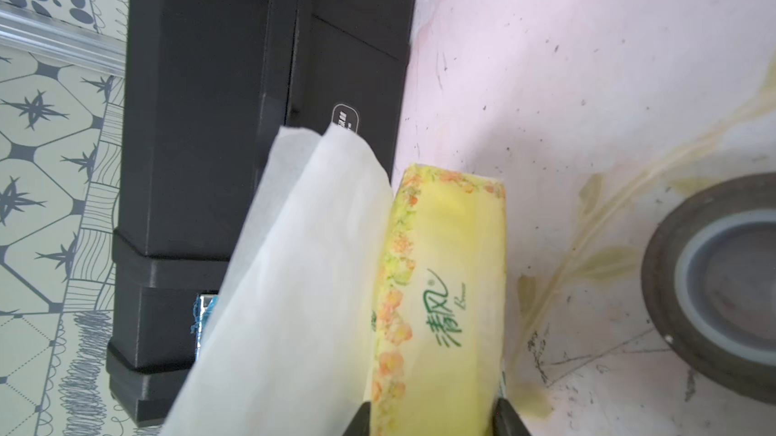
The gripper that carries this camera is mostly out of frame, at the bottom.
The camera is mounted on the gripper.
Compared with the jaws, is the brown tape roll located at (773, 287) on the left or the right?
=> Right
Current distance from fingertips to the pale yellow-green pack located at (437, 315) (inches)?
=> Approx. 1.3 inches
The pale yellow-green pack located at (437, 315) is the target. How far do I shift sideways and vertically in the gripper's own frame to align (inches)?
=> Right: 0.1 inches, up: 1.2 inches
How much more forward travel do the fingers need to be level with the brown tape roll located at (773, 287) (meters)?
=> Approx. 0.017 meters
